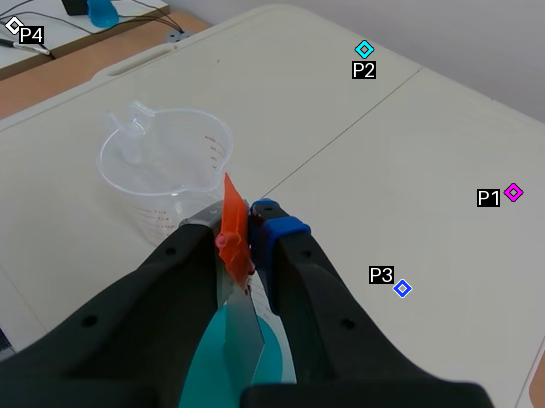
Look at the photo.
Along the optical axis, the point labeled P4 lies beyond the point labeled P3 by fifty-eight centimetres.
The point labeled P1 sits thirty-five centimetres from the camera.
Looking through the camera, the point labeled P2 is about forty-nine centimetres away.
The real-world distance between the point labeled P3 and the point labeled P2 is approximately thirty-six centimetres.
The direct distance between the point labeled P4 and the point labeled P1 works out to one hundred ten centimetres.
